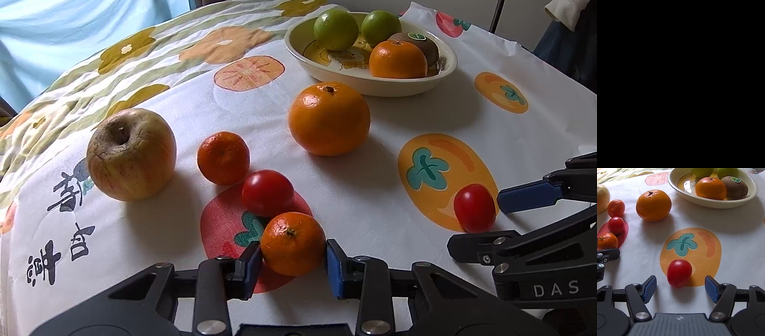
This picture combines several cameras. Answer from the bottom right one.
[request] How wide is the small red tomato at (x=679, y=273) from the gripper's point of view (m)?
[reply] About 0.029 meters.
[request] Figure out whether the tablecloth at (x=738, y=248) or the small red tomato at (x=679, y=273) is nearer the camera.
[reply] Should be the small red tomato.
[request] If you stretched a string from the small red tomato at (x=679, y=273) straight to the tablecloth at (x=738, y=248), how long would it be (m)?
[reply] About 0.103 meters apart.
